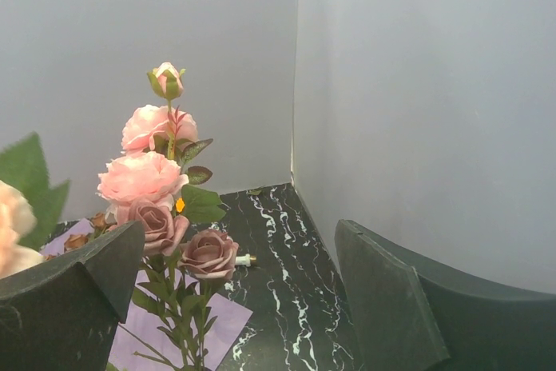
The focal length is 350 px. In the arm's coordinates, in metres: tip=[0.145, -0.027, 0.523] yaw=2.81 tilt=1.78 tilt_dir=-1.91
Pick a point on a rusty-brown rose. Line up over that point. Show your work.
Rusty-brown rose: pixel (211, 249)
Going straight down, the gripper lands: below the picture
Offset right in the picture ≈ -0.033 m
Offset up in the picture ≈ 0.101 m
Picture right, in the arm's axes = (cos(yaw), sin(yaw)) = (cos(2.81), sin(2.81)) = (-0.946, 0.326)
Picture up, in the arm's axes = (-sin(yaw), cos(yaw)) = (-0.326, -0.946)
Move = offset right × picture right + offset up × picture up = -0.033 × (-0.946, 0.326) + 0.101 × (-0.326, -0.946) = (-0.002, -0.106) m
New position = tip + move = (0.145, -0.027) + (-0.002, -0.106) = (0.143, -0.133) m
Length of the move = √((-0.002)² + (-0.106)²) = 0.106 m
Already lined up (within 0.02 m)? 0.106 ≥ 0.02, so no
